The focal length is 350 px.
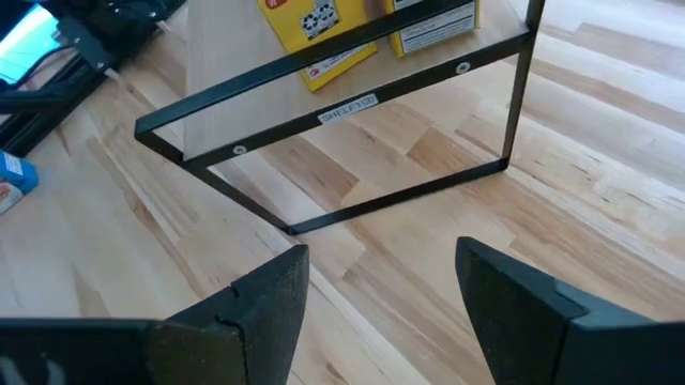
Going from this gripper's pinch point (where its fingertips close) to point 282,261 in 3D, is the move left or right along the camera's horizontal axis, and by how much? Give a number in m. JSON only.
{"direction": "left", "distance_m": 0.027}

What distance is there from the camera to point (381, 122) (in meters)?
0.350

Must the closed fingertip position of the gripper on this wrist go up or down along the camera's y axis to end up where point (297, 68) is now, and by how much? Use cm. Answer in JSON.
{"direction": "up", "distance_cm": 7.4}

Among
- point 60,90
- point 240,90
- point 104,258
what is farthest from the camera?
point 60,90

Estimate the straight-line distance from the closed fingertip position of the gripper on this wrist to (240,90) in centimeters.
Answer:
10.3

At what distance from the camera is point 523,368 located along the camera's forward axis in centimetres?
7.0

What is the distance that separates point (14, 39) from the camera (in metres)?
0.665

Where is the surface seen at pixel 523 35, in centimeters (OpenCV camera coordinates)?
(8.4, -7.6, 16.5)

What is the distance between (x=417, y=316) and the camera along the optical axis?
0.271 m

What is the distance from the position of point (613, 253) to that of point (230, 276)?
31.8 centimetres

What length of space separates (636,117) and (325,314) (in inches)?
11.84

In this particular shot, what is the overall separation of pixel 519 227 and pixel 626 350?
246mm

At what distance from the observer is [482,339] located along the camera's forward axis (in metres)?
0.088

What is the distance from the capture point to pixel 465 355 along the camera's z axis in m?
0.251

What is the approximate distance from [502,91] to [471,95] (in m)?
0.028

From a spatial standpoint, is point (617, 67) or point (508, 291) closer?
point (508, 291)

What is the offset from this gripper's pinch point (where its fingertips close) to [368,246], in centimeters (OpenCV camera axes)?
(0.6, 2.8, 19.5)

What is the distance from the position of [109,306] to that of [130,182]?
0.488ft

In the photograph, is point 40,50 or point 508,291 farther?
point 40,50

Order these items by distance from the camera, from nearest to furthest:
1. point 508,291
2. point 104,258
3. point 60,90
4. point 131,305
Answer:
point 508,291 → point 131,305 → point 104,258 → point 60,90

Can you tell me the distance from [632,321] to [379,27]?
13.4 centimetres

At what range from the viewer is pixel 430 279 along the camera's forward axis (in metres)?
0.278

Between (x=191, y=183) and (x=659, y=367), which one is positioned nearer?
(x=659, y=367)

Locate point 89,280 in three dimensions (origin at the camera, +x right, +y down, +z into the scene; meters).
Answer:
(-0.291, 0.098, 0.384)

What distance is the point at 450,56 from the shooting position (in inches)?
6.78

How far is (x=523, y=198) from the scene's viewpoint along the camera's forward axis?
28.1cm

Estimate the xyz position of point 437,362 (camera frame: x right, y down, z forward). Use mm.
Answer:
(64, 124, 254)
